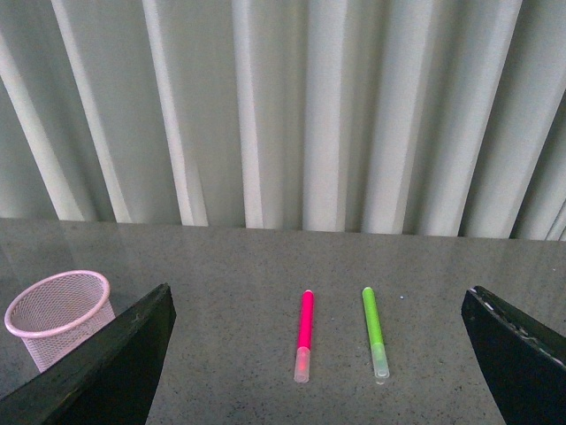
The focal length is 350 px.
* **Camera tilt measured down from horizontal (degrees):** 28°
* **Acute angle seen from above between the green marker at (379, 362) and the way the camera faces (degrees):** 5°
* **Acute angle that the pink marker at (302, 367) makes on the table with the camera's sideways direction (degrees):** 83°
